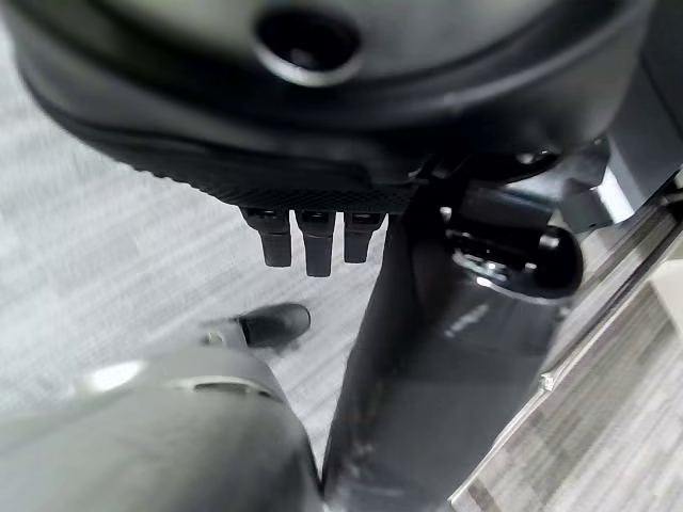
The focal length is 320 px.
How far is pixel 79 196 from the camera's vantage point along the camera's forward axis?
0.562 meters

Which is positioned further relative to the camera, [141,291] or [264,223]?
[141,291]

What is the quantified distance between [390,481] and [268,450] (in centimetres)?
8.2

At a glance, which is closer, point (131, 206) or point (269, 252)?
point (269, 252)

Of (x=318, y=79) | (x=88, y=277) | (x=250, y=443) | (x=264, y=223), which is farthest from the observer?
(x=88, y=277)

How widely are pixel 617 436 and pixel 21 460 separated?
0.964 metres

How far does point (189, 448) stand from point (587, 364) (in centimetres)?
83.1

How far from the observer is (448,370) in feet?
0.201

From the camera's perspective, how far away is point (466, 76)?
3.6 centimetres

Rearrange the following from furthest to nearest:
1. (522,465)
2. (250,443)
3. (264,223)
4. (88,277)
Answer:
(522,465)
(88,277)
(250,443)
(264,223)

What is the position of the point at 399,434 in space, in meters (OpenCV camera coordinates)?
(0.010, 0.038, 0.074)

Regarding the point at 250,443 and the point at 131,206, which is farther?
the point at 131,206

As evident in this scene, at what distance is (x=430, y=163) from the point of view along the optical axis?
0.181ft

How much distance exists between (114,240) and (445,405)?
669 millimetres

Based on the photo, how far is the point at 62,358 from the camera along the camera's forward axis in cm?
54.0

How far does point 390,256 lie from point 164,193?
0.640m

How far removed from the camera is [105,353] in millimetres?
550

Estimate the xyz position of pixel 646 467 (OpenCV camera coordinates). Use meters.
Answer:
(0.648, 0.446, 0.722)

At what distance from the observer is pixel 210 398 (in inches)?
6.19

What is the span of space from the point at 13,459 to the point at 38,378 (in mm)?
583

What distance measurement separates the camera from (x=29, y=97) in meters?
0.560

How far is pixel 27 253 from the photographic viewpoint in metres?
0.543

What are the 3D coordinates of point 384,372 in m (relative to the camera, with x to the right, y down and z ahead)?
(0.006, 0.023, 0.071)
